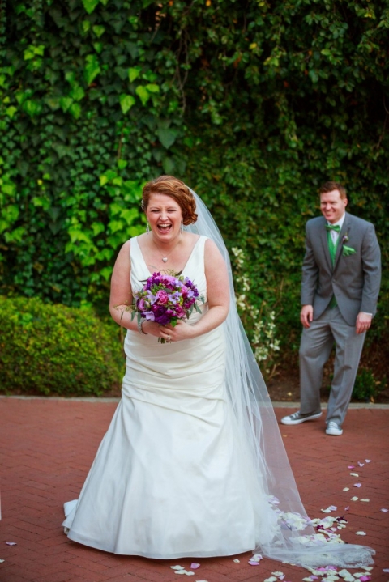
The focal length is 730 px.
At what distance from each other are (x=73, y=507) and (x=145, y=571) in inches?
33.1

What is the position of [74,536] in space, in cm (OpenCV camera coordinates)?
(-64, 131, 389)

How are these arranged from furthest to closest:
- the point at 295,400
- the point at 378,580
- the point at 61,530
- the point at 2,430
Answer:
the point at 295,400
the point at 2,430
the point at 61,530
the point at 378,580

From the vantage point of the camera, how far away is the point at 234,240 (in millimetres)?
8938

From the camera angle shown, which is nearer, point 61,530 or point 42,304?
point 61,530

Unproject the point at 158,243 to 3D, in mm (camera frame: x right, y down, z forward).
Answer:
(-208, -276, 4211)

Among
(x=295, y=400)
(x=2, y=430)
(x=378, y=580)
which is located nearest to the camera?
(x=378, y=580)

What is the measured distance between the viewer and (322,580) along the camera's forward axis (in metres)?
3.47

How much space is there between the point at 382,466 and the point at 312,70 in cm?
451

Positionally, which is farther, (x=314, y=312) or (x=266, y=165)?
(x=266, y=165)

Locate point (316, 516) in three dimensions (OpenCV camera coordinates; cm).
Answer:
(74, 136, 439)

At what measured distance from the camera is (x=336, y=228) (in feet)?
20.9

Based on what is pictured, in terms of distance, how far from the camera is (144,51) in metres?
8.32

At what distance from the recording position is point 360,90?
27.6 ft

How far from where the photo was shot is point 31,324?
7.60m

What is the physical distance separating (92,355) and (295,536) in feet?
13.0

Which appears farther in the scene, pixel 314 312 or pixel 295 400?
pixel 295 400

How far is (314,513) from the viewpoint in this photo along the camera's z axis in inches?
175

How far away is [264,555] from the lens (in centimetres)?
382

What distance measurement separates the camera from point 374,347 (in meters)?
8.54

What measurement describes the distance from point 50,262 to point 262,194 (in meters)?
2.70

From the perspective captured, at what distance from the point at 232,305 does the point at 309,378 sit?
235 cm

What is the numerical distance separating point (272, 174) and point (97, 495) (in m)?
5.84
